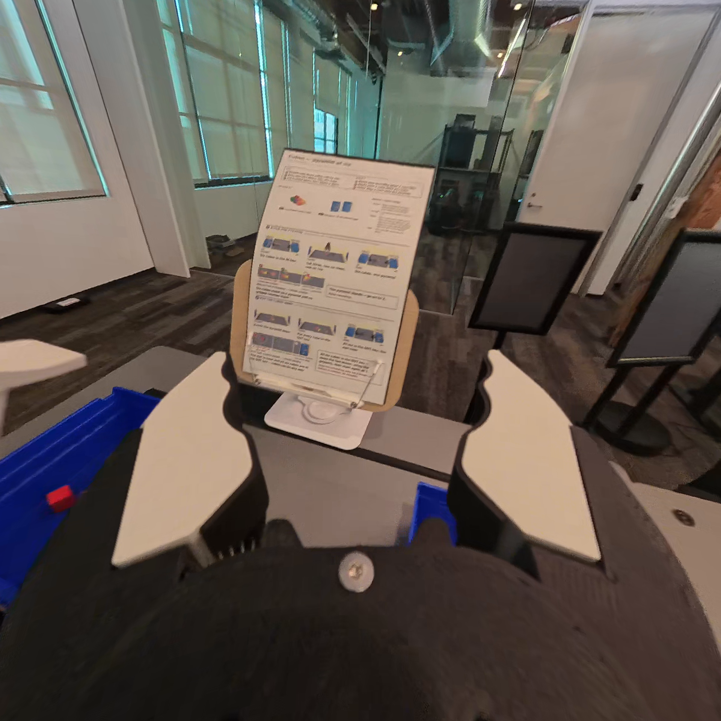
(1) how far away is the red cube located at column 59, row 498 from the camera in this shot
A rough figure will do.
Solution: 474mm.
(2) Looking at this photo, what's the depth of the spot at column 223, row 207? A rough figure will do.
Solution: 4080mm.
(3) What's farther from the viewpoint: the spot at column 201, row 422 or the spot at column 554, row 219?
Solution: The spot at column 554, row 219.
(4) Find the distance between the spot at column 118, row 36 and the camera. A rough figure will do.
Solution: 2251mm.
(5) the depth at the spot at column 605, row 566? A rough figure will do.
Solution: 54mm.
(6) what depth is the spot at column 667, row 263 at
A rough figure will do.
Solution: 599mm.
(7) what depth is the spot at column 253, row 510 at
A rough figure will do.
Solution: 73mm.
